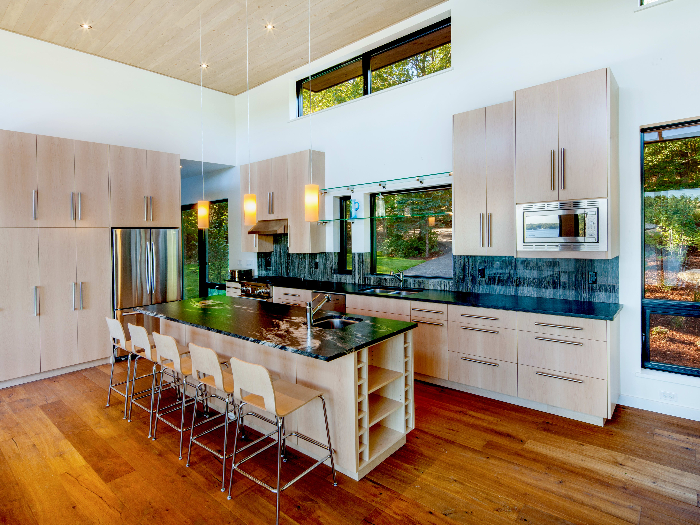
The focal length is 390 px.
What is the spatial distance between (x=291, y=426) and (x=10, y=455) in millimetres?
1991

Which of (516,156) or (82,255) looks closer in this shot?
(516,156)

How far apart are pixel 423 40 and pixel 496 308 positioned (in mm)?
3131

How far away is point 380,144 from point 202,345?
306cm

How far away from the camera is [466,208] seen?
3.79 metres

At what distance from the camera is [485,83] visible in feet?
13.0

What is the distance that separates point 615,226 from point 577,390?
132 cm

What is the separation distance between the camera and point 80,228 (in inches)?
174

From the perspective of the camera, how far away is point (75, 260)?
4.38 m

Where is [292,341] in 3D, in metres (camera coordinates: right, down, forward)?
(-0.35, 0.48, 2.40)

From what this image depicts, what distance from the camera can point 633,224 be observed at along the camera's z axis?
3.28 m

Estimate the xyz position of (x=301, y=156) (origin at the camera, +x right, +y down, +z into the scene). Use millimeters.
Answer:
(-640, -1396, 5196)

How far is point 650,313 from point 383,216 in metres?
2.55

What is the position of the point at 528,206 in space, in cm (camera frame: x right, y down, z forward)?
(148, -47, 335)

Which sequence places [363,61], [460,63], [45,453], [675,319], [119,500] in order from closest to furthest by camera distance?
1. [119,500]
2. [45,453]
3. [675,319]
4. [460,63]
5. [363,61]

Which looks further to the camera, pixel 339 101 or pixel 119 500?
pixel 339 101

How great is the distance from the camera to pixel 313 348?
2.22 m

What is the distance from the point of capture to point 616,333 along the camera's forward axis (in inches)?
130

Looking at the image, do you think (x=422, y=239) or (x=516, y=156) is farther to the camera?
(x=422, y=239)

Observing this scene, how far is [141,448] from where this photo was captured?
109 inches

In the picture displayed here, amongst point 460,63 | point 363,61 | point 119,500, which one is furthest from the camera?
point 363,61

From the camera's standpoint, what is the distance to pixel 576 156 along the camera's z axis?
312cm

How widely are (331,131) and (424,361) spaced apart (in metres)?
3.26
